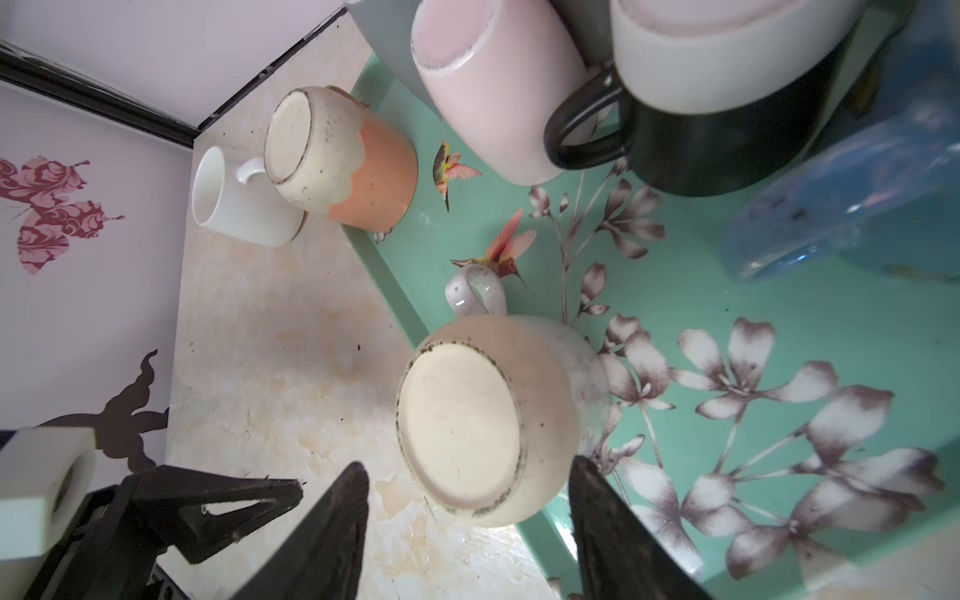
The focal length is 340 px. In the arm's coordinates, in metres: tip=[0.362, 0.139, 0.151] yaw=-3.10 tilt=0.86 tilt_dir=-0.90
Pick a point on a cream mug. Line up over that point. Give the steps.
Cream mug: pixel (504, 390)
Where the gripper would land: (521, 446)
Error right in the picture ≈ -0.006 m
Error up in the picture ≈ 0.018 m
Picture right, in the arm's axes = (cos(yaw), sin(yaw)) = (cos(-3.10), sin(-3.10)) = (-0.999, -0.042)
Picture up, in the arm's axes = (-sin(yaw), cos(yaw)) = (0.042, -0.999)
Move = error right × picture right + error up × picture up = -0.006 × (-0.999, -0.042) + 0.018 × (0.042, -0.999) = (0.007, -0.018) m
Target = tip + move = (0.362, 0.139) + (0.007, -0.018) = (0.369, 0.121) m
Distance to move = √(0.007² + (-0.018)²) = 0.019 m
Lined up before the move (within 0.02 m)? 0.019 < 0.02, so yes
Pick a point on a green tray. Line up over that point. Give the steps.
Green tray: pixel (855, 319)
Where the gripper would land: (521, 446)
Error right in the picture ≈ 0.117 m
Error up in the picture ≈ 0.044 m
Picture right, in the arm's axes = (cos(yaw), sin(yaw)) = (cos(-3.10), sin(-3.10)) = (-0.999, -0.042)
Picture up, in the arm's axes = (-sin(yaw), cos(yaw)) = (0.042, -0.999)
Move = error right × picture right + error up × picture up = 0.117 × (-0.999, -0.042) + 0.044 × (0.042, -0.999) = (-0.115, -0.049) m
Target = tip + move = (0.362, 0.139) + (-0.115, -0.049) = (0.247, 0.090) m
Distance to move = √((-0.115)² + (-0.049)²) = 0.125 m
Lined up before the move (within 0.02 m)? 0.125 ≥ 0.02, so no
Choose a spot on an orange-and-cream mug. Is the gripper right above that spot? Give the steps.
Orange-and-cream mug: pixel (338, 161)
Where the gripper would land: (521, 446)
Error right in the picture ≈ -0.139 m
Error up in the picture ≈ 0.158 m
Picture right, in the arm's axes = (cos(yaw), sin(yaw)) = (cos(-3.10), sin(-3.10)) = (-0.999, -0.042)
Picture up, in the arm's axes = (-sin(yaw), cos(yaw)) = (0.042, -0.999)
Move = error right × picture right + error up × picture up = -0.139 × (-0.999, -0.042) + 0.158 × (0.042, -0.999) = (0.145, -0.152) m
Target = tip + move = (0.362, 0.139) + (0.145, -0.152) = (0.507, -0.013) m
Distance to move = √(0.145² + (-0.152)²) = 0.210 m
Lined up (within 0.02 m)? 0.210 ≥ 0.02, so no
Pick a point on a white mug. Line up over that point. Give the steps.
White mug: pixel (238, 207)
Where the gripper would land: (521, 446)
Error right in the picture ≈ -0.318 m
Error up in the picture ≈ 0.172 m
Picture right, in the arm's axes = (cos(yaw), sin(yaw)) = (cos(-3.10), sin(-3.10)) = (-0.999, -0.042)
Picture up, in the arm's axes = (-sin(yaw), cos(yaw)) = (0.042, -0.999)
Move = error right × picture right + error up × picture up = -0.318 × (-0.999, -0.042) + 0.172 × (0.042, -0.999) = (0.325, -0.158) m
Target = tip + move = (0.362, 0.139) + (0.325, -0.158) = (0.687, -0.019) m
Distance to move = √(0.325² + (-0.158)²) = 0.361 m
Lined up before the move (within 0.02 m)? 0.361 ≥ 0.02, so no
